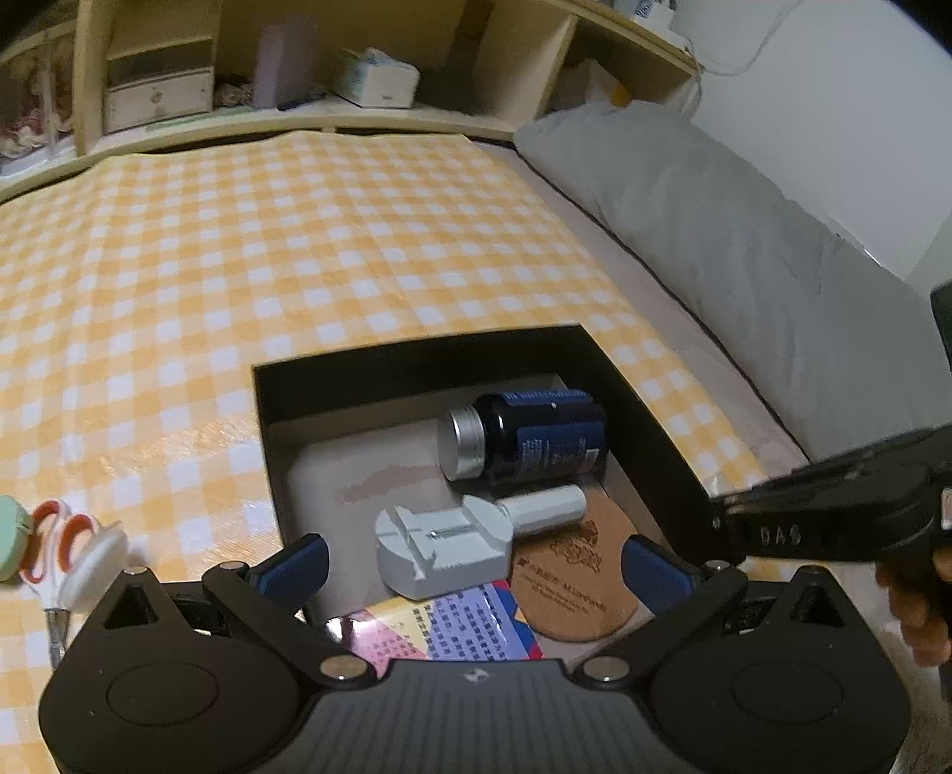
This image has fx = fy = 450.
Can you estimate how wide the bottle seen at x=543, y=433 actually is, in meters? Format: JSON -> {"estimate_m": 0.048}
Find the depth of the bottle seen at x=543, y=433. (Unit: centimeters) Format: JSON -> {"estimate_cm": 23.3}
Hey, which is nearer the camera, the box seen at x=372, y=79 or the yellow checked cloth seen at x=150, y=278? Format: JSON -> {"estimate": "yellow checked cloth"}
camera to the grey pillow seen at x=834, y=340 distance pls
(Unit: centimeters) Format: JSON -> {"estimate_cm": 37.4}
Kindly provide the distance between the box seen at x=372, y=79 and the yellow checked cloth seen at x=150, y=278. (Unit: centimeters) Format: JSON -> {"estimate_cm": 47.6}
